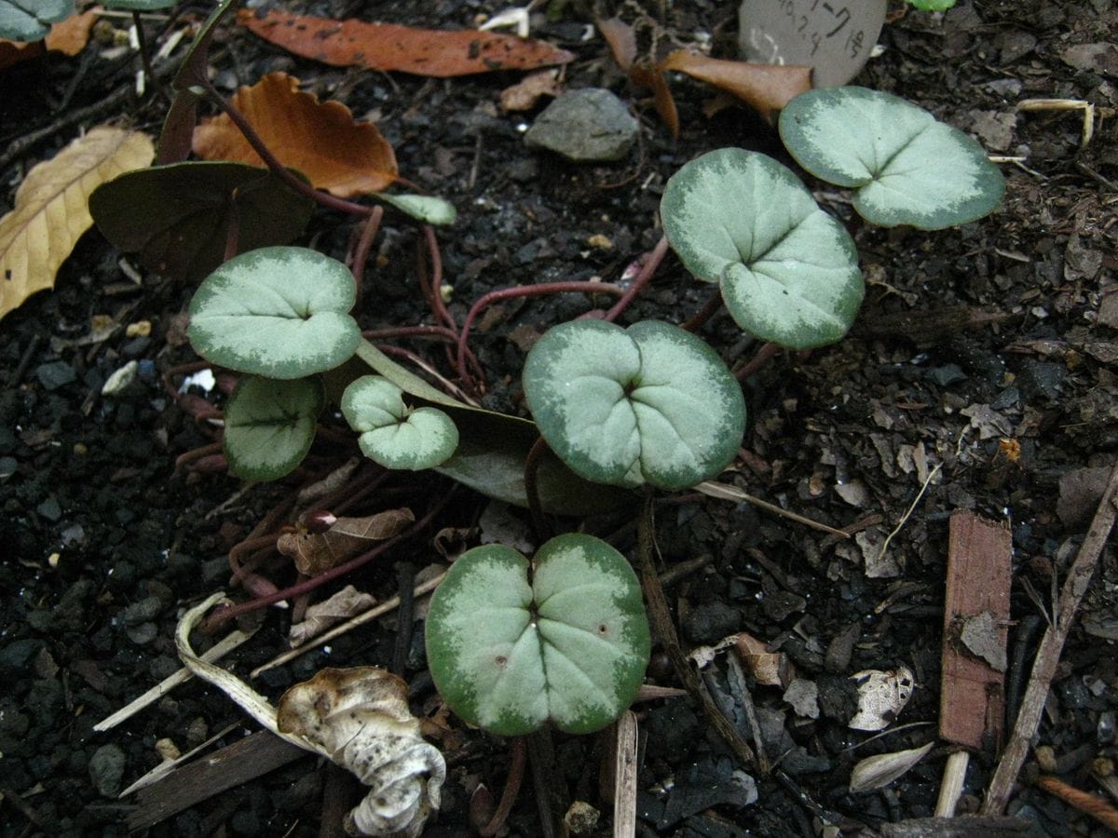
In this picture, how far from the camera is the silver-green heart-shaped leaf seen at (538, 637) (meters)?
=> Around 0.169 meters
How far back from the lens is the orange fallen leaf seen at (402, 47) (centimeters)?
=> Around 24.8 centimeters
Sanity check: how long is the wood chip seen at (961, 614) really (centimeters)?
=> Around 3.3 centimeters
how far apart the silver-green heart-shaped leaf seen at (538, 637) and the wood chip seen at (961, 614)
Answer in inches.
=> Around 2.5 inches
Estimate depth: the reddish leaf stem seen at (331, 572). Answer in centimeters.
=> Around 19.2 centimeters
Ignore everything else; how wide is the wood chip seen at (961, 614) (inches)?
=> Around 0.4 inches
